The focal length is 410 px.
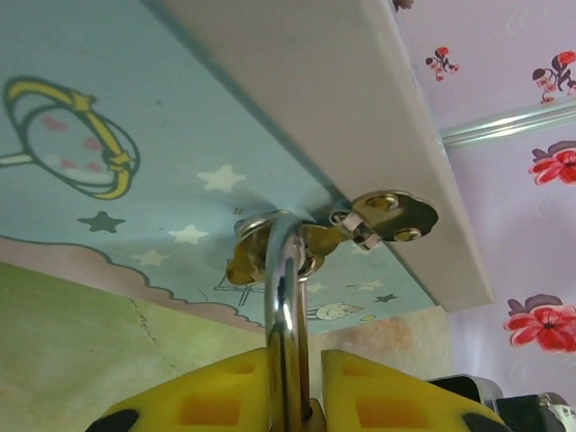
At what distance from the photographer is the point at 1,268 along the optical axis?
0.090m

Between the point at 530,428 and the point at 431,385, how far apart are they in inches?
4.81

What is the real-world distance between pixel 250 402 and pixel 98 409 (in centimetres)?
5.9

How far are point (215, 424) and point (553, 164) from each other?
0.786m

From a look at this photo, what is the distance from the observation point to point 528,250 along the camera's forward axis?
0.654 meters

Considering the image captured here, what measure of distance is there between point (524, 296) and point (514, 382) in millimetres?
131

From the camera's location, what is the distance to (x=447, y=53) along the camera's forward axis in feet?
2.058

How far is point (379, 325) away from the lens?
1.030 ft

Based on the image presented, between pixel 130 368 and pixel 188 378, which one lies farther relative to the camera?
pixel 130 368

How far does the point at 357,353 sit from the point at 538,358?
468 millimetres

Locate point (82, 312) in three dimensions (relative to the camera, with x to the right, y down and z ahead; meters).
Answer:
(-0.053, 0.025, 0.105)

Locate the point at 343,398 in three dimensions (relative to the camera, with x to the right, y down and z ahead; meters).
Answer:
(0.009, 0.030, 0.067)

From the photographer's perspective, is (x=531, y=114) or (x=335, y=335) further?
(x=531, y=114)

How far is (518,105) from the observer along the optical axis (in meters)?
0.718

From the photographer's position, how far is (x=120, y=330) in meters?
0.114

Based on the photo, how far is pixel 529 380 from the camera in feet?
1.902

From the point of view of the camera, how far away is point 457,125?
77.0 cm

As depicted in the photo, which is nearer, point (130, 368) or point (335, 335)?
point (130, 368)

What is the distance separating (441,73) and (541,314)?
1.341ft

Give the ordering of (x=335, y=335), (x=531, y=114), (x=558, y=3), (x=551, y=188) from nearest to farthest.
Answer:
(x=335, y=335) → (x=558, y=3) → (x=551, y=188) → (x=531, y=114)

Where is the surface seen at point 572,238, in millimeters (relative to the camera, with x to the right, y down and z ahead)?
(448, 35, 629)

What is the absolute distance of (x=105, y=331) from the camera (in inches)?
4.31

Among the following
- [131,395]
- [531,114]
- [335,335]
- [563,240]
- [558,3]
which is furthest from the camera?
[531,114]
